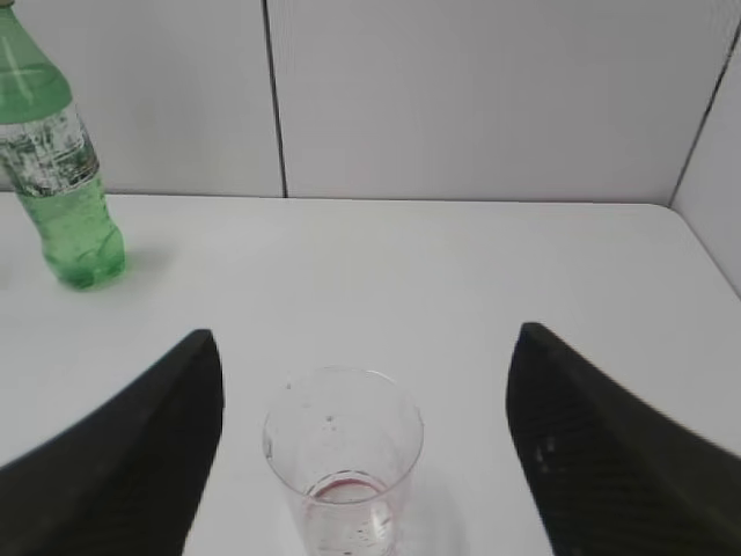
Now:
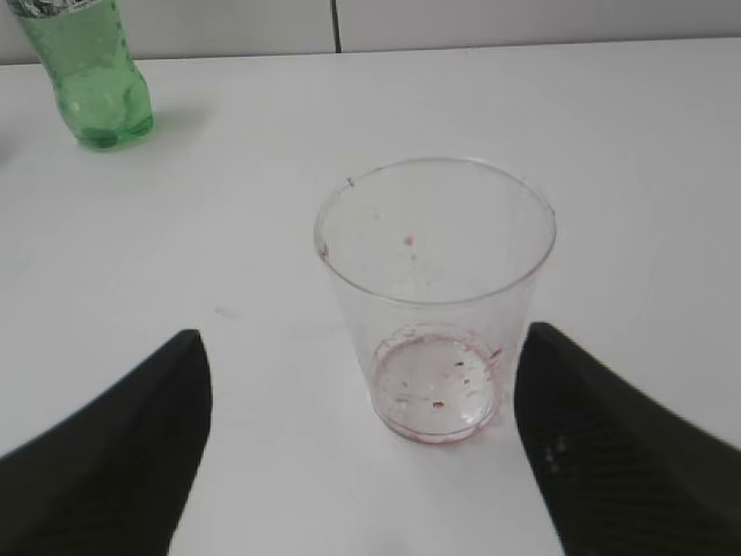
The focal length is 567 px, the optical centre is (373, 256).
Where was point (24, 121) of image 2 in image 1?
[6, 254]
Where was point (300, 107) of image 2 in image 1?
[252, 251]
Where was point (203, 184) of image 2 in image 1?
[168, 329]
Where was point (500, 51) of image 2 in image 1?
[418, 204]
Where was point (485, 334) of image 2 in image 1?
[375, 511]
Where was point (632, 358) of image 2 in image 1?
[492, 498]
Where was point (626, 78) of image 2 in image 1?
[513, 237]
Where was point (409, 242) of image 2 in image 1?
[330, 419]
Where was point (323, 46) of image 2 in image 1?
[272, 191]
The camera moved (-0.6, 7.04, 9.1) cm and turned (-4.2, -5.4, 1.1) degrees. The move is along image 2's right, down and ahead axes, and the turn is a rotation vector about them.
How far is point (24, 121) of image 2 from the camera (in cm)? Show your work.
Same point in image 1: (6, 254)
Lens distortion: small
Corrected for the turn = (6, 254) rotated by (4.2, 5.4, -1.1) degrees = (77, 220)
Disparity in y = 220 - 121 = 99 px
Pixels from centre = 220 - 256 = -36 px
Depth = (focal length * move down - pixels from centre * move ahead) / disparity = (567 * 7.04 - (-36) * 9.1) / 99 = (3991.68 - (-327.6)) / 99 = 4319.28 / 99 = 43.6 cm
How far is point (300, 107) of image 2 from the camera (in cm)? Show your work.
Same point in image 1: (252, 251)
Lens distortion: small
Corrected for the turn = (252, 251) rotated by (4.2, 5.4, -1.1) degrees = (306, 211)
Disparity in y = 211 - 107 = 104 px
Pixels from centre = 211 - 256 = -45 px
Depth = (focal length * move down - pixels from centre * move ahead) / disparity = (567 * 7.04 - (-45) * 9.1) / 104 = (3991.68 - (-409.5)) / 104 = 4401.18 / 104 = 42.3 cm
